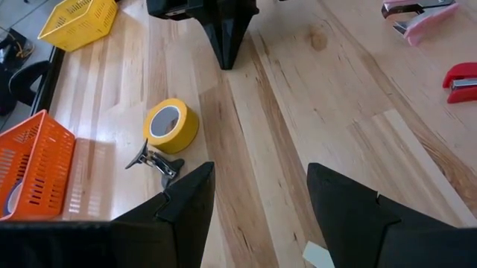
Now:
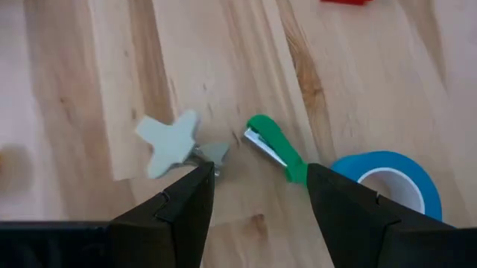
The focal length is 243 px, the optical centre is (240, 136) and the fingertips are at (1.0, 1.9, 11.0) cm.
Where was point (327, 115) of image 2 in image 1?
out of view
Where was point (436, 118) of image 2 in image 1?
out of view
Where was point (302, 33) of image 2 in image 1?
[440, 138]
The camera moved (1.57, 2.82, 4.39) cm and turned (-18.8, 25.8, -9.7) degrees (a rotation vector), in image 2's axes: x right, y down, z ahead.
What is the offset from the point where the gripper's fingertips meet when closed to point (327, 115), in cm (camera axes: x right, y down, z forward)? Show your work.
Same point in image 1: out of view, so can't triangulate
Depth ≈ 16.7 cm
Right of the camera = (x - centre x) × depth / focal length = (327 - 240) × 16.7 / 243 = 6.0 cm
Down from the camera = (y - centre y) × depth / focal length = (115 - 136) × 16.7 / 243 = -1.4 cm
Offset = (right, down, depth) - fingertips = (6.0, -1.4, 16.7) - (1.0, 1.9, 11.0) = (5.0, -3.3, 5.7) cm
Would closing now pinch that exact spot? no
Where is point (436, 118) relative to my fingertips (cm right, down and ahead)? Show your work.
Same point in image 1: out of view, so can't triangulate
Depth ≈ 17.2 cm
Right of the camera ≈ 14.1 cm
Down from the camera ≈ -1.3 cm
Offset = (right, down, depth) - fingertips = (14.1, -1.3, 17.2) - (1.0, 1.9, 11.0) = (13.1, -3.2, 6.2) cm
Would closing now pinch that exact spot? no
